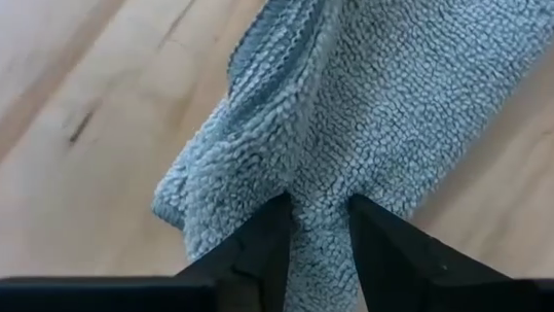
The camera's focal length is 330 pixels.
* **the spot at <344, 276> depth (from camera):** 10.5 cm
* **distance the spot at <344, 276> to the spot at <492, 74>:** 8.0 cm
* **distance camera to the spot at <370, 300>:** 8.5 cm
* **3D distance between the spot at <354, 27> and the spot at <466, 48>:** 3.7 cm
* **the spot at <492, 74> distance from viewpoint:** 10.3 cm
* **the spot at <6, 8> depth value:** 9.3 cm
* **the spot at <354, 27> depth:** 10.2 cm
